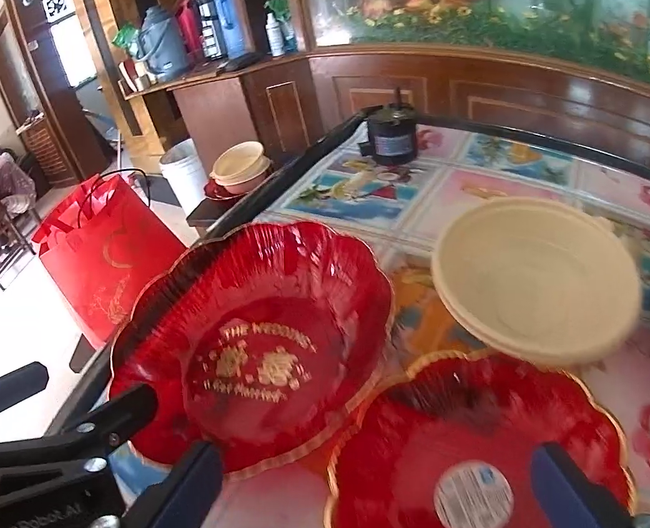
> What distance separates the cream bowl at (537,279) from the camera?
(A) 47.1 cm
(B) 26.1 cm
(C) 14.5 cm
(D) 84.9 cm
B
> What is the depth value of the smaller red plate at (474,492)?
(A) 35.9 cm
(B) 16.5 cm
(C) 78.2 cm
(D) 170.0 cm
B
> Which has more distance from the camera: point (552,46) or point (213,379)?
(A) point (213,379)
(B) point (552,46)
B
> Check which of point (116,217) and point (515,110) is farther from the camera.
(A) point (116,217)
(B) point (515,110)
B
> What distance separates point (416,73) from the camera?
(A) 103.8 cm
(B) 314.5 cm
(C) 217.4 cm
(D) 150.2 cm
A
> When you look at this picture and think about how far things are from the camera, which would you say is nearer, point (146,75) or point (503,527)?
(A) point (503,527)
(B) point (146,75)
A
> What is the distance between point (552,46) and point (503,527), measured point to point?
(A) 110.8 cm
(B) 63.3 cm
A
